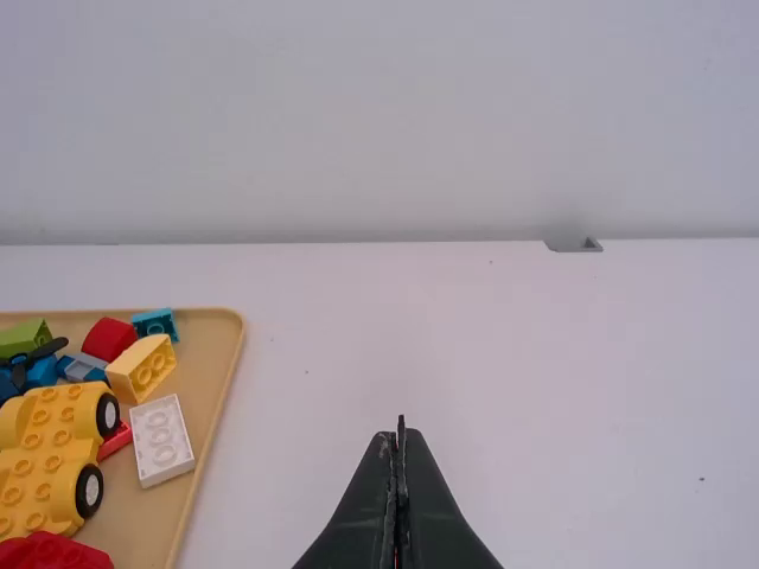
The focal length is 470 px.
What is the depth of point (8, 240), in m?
0.56
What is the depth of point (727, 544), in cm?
26.5
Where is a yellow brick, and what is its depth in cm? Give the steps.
Position in the image: (144, 369)
Edge pixels: (125, 350), (160, 384)
Span in pixels = √((160 - 125)² + (384 - 350)²) = 49 px
True span ≈ 3.7 cm
Depth = focal length × true span / span in pixels = 470 × 3.7 / 49 = 35.5 cm
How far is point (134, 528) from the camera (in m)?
0.27
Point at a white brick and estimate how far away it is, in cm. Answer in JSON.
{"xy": [161, 440], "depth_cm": 30.3}
